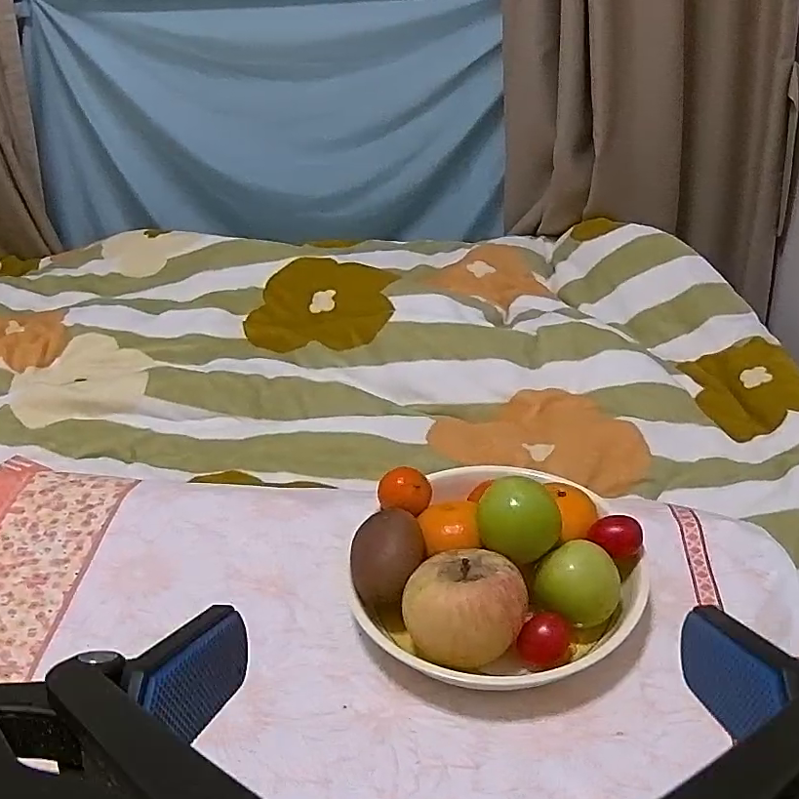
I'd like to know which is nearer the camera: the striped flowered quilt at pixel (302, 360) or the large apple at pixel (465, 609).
large apple
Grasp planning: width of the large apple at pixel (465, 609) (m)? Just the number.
0.073
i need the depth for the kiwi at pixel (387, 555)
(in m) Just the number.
0.442
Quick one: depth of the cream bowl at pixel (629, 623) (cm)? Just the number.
42.3
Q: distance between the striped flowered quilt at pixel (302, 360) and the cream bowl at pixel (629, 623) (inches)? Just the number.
30.3
